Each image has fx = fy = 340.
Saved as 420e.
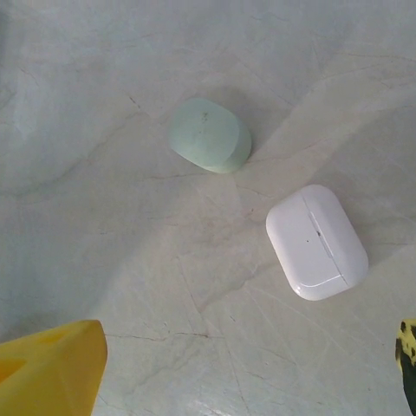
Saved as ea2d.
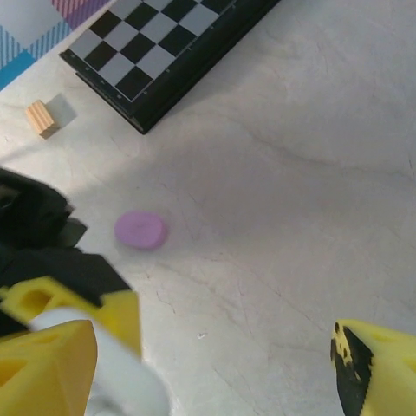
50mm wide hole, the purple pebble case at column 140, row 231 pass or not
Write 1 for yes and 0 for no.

0

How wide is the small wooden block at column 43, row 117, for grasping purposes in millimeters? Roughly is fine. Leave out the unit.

31

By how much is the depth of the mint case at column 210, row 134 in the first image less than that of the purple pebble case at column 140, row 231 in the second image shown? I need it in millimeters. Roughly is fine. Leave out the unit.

167

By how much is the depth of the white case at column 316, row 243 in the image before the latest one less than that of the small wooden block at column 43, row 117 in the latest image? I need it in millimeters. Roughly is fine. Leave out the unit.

318

